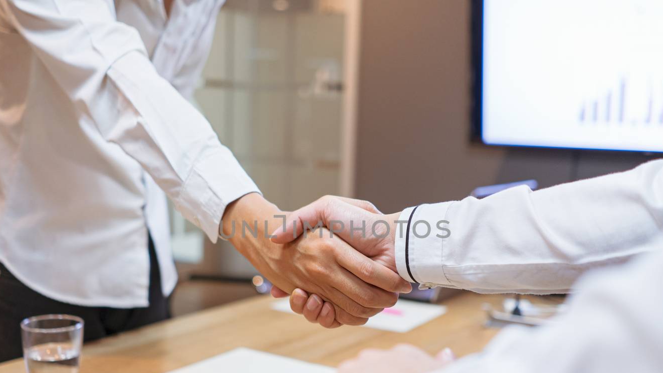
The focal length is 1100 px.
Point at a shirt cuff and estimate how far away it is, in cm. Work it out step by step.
Position in the image: (213, 189)
Opposite edges: (195, 223), (232, 153)
Apparent span = sqrt((232 - 195)^2 + (223 - 153)^2) = 79 px
True span ≈ 11.1 cm
Depth = focal length * true span / apparent span = 1100 * 11.1 / 79 = 154.6 cm
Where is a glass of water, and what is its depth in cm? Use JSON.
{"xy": [52, 354], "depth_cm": 143.3}
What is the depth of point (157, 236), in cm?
185.9
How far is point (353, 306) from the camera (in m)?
1.579
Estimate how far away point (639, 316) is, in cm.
86.1
